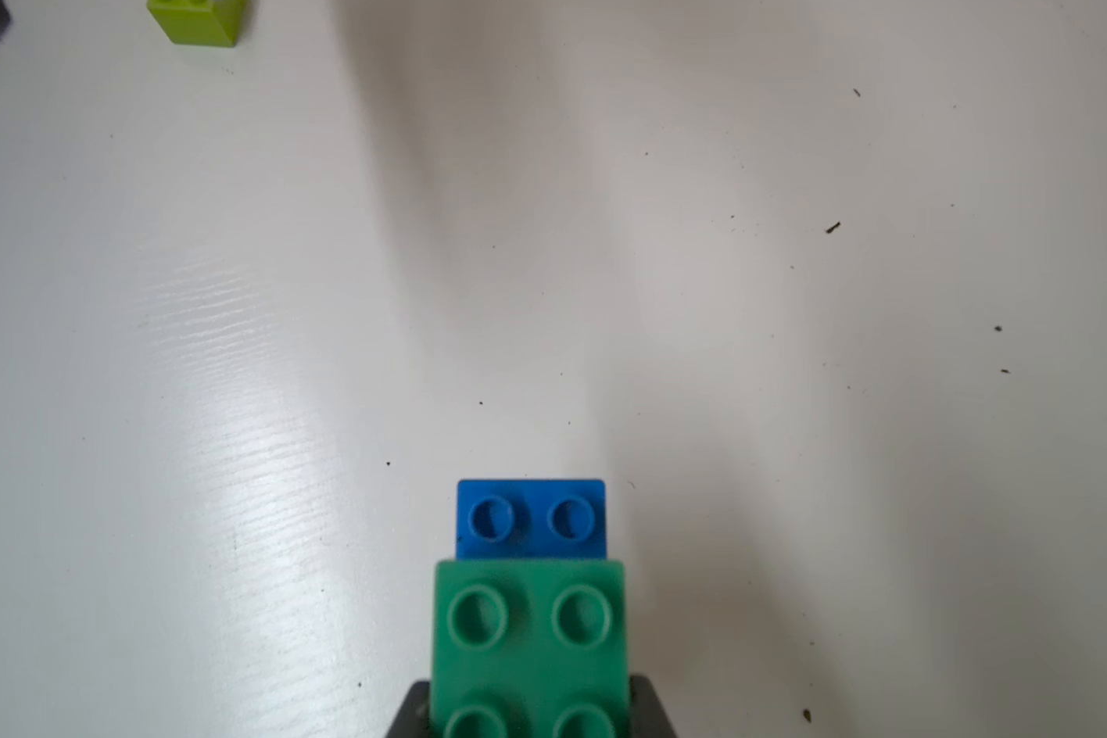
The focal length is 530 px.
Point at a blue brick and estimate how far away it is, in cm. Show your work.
Position in the image: (517, 516)
Endpoints: (457, 519), (605, 519)
Apparent size = 605 - 457 = 148 px
True size ~ 2.7 cm
Distance from the camera = focal length * true size / apparent size = 530 * 2.7 / 148 = 9.7 cm
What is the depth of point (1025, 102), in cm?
24.5
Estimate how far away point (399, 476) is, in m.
0.211
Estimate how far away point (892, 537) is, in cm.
20.5
